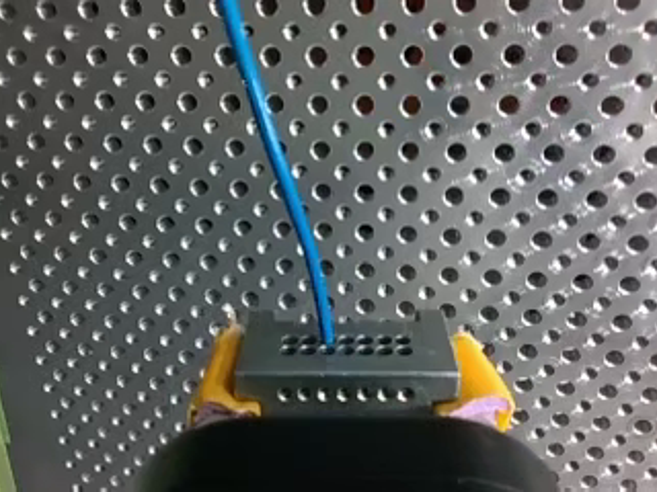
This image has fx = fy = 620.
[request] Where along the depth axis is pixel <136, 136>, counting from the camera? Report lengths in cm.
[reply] 29.4 cm
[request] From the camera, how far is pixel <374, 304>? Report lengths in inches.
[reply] 12.1 in
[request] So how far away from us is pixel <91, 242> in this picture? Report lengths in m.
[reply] 0.323 m
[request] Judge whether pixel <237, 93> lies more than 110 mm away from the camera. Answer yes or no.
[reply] Yes
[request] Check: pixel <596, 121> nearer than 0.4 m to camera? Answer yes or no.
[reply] Yes
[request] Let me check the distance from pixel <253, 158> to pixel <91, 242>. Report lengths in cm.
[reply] 10.2 cm
